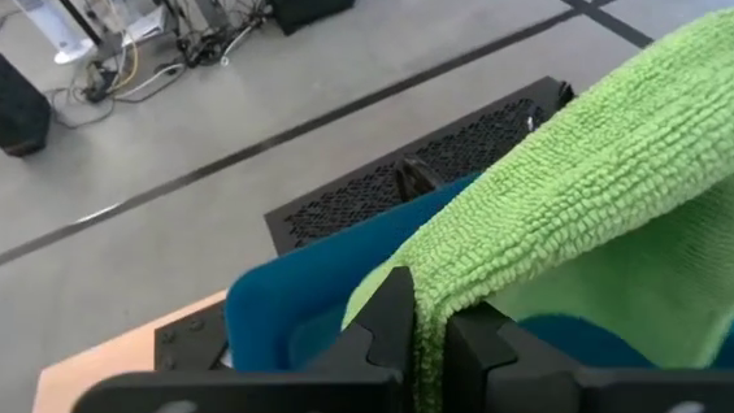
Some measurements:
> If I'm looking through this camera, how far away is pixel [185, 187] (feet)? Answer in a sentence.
The depth of pixel [185, 187] is 5.5 feet.
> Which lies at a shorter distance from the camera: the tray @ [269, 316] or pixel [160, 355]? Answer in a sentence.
In the depth comparison of the tray @ [269, 316] and pixel [160, 355], the closer one is the tray @ [269, 316].
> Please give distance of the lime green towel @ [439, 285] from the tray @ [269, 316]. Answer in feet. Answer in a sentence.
The estimated distance from the tray @ [269, 316] to the lime green towel @ [439, 285] is 0.6 feet.
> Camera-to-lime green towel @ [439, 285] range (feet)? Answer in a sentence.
The camera is separated from the lime green towel @ [439, 285] by 0.3 feet.
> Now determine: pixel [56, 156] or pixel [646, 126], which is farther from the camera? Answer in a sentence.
For pixel [56, 156] versus pixel [646, 126], the deeper object is pixel [56, 156].
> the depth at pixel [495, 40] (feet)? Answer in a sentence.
Seen from the camera, pixel [495, 40] lies at a depth of 5.7 feet.
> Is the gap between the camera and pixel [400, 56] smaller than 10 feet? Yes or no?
yes
